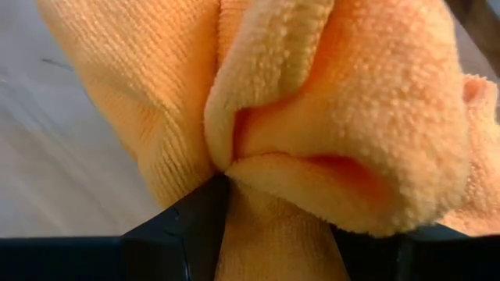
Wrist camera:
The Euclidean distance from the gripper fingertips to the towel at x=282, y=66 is 0.053 m.
